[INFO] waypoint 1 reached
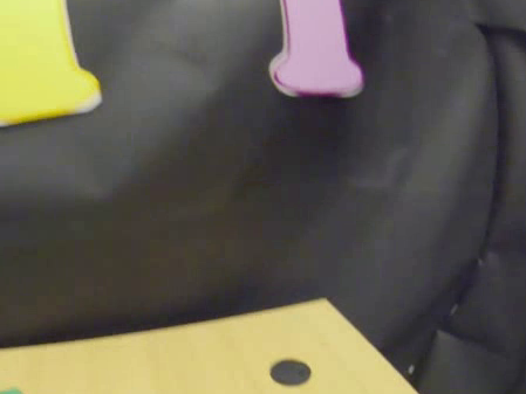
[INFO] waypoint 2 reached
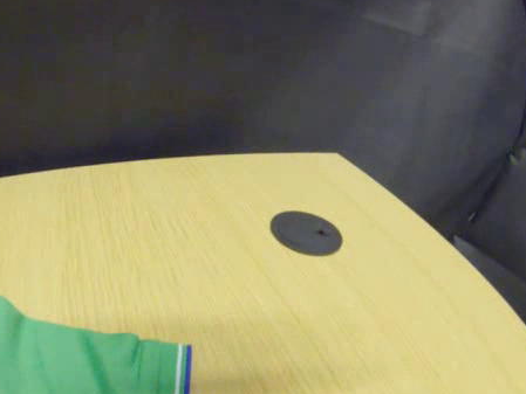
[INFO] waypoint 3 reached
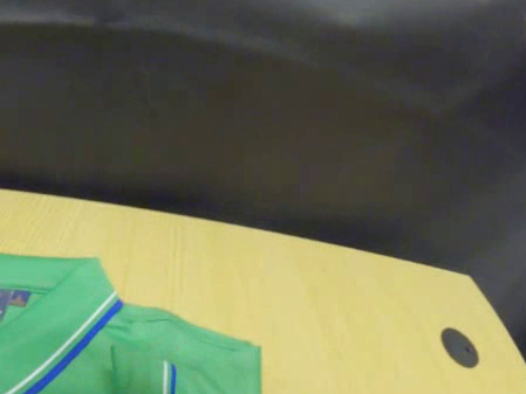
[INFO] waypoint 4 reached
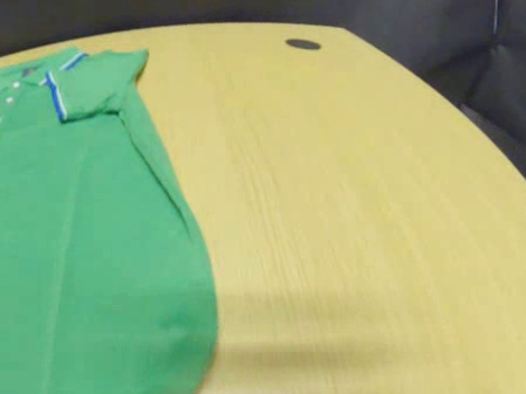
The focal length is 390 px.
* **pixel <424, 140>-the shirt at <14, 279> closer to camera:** the shirt at <14, 279>
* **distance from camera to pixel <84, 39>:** 576 mm
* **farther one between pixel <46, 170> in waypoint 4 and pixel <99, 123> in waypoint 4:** pixel <99, 123> in waypoint 4
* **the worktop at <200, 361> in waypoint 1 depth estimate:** 438 mm
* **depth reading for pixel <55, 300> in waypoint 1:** 429 mm
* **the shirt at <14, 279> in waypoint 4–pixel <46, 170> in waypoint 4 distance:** 122 mm
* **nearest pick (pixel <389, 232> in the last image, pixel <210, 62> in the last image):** pixel <389, 232> in the last image
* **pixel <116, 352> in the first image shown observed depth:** 432 mm
